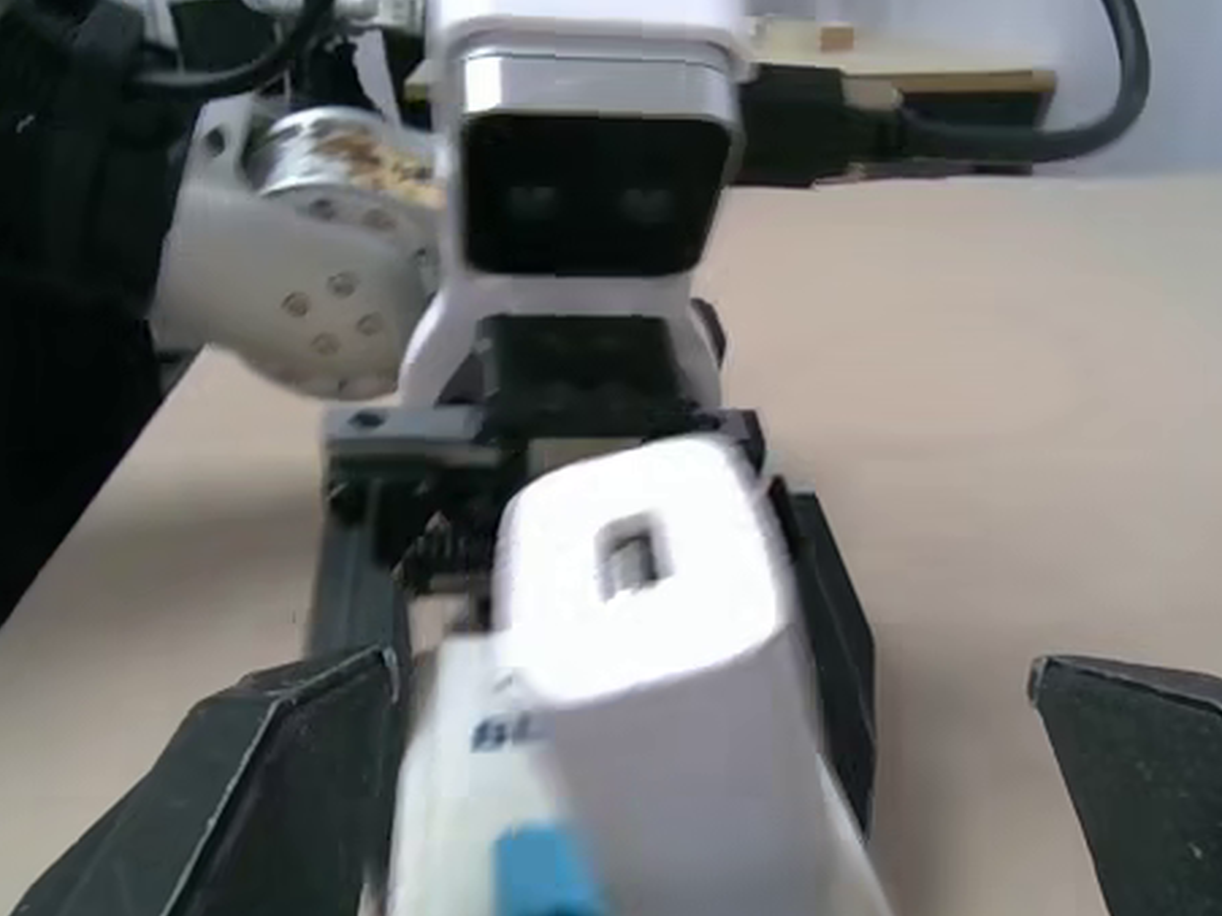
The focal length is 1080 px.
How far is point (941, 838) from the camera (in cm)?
17.7
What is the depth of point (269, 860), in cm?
7.0
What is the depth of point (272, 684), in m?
0.084
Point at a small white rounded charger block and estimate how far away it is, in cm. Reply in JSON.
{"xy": [646, 581], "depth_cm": 10.6}
